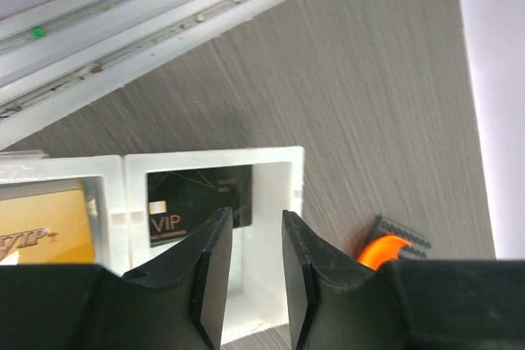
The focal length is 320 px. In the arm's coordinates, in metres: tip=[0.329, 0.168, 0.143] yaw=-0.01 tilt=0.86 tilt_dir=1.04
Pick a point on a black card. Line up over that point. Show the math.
Black card: at (189, 193)
Where the gripper would land: (190, 182)
Gap right in the picture ≈ -0.001 m
Gap up in the picture ≈ -0.009 m
Picture right, in the arm's axes = (cos(yaw), sin(yaw)) = (cos(-0.01), sin(-0.01)) = (1.000, -0.010)
Picture up, in the arm's axes = (-sin(yaw), cos(yaw)) = (0.010, 1.000)
Move = gap right × picture right + gap up × picture up = -0.001 × (1.000, -0.010) + (-0.009) × (0.010, 1.000) = (-0.001, -0.009) m
New position = tip + move = (0.329, 0.168) + (-0.001, -0.009) = (0.328, 0.159) m
Length of the move = √((-0.001)² + (-0.009)²) = 0.009 m
Lined up before the move (within 0.02 m)? 0.009 < 0.02, so yes
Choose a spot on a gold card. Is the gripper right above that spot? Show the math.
Gold card: at (30, 229)
Where the gripper would land: (190, 182)
Gap right in the picture ≈ -0.100 m
Gap up in the picture ≈ -0.021 m
Picture right, in the arm's axes = (cos(yaw), sin(yaw)) = (cos(-0.01), sin(-0.01)) = (1.000, -0.010)
Picture up, in the arm's axes = (-sin(yaw), cos(yaw)) = (0.010, 1.000)
Move = gap right × picture right + gap up × picture up = -0.100 × (1.000, -0.010) + (-0.021) × (0.010, 1.000) = (-0.100, -0.020) m
New position = tip + move = (0.329, 0.168) + (-0.100, -0.020) = (0.229, 0.148) m
Length of the move = √((-0.100)² + (-0.020)²) = 0.102 m
Lined up (within 0.02 m)? 0.102 ≥ 0.02, so no
